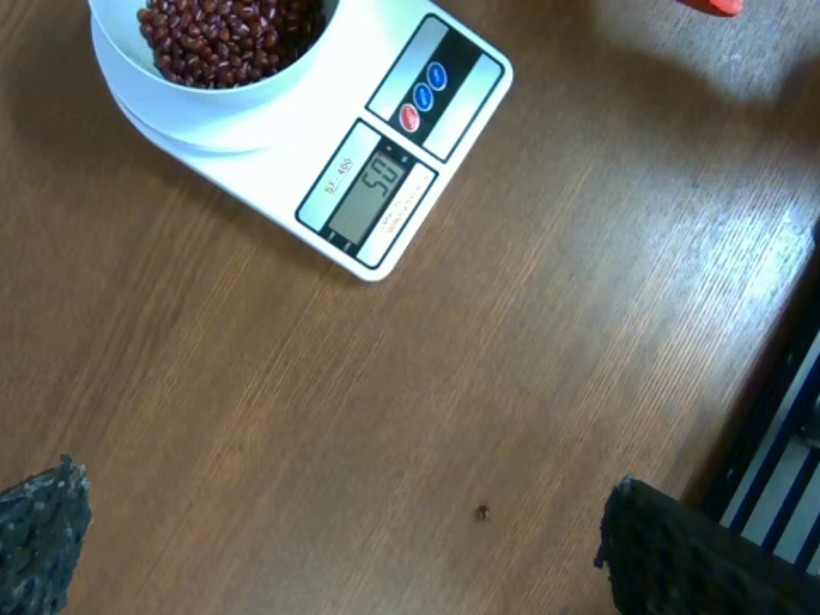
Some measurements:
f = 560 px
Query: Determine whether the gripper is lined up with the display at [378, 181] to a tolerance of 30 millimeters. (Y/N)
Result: Y
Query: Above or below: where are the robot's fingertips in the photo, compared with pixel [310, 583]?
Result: The robot's fingertips appear above pixel [310, 583] in the photo.
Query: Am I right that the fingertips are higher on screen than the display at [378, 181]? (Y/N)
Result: N.
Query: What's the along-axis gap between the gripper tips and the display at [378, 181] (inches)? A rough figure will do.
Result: 10 inches more.
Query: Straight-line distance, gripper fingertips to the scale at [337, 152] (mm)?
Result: The gap is 246 millimeters.
